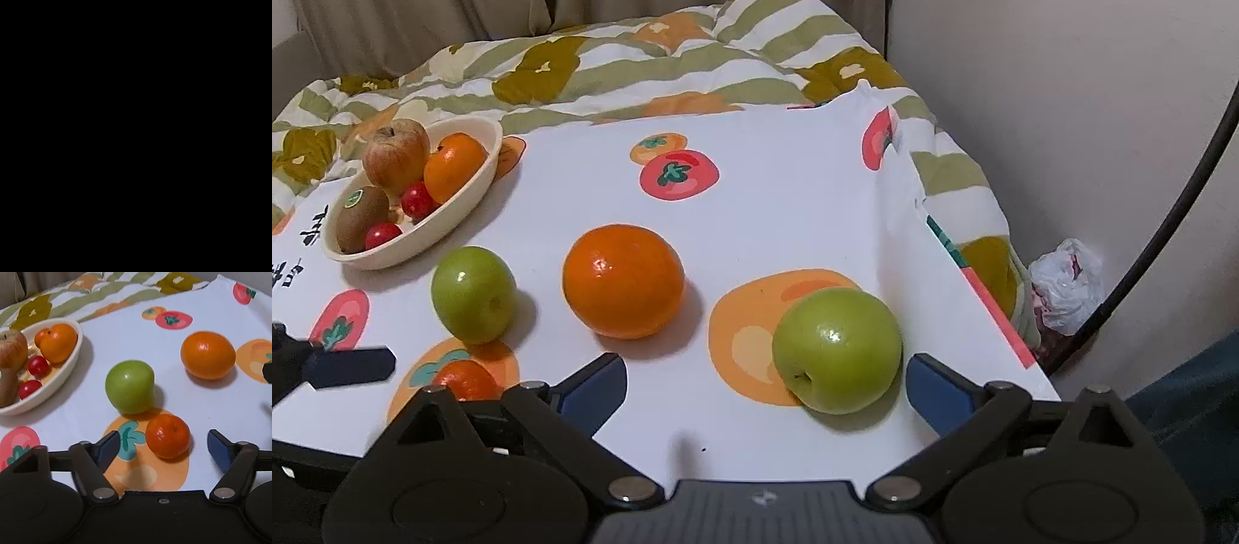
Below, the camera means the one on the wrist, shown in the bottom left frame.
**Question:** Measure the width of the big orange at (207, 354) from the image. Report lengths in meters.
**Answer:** Somewhere near 0.061 meters.

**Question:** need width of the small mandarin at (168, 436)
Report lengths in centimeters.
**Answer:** 3.8 centimeters

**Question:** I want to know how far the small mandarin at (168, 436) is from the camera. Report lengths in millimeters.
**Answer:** Approximately 160 millimeters.

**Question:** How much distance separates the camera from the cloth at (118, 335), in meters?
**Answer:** Around 0.306 meters.

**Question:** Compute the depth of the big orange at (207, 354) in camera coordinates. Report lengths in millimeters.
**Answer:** Its depth is about 200 millimeters.

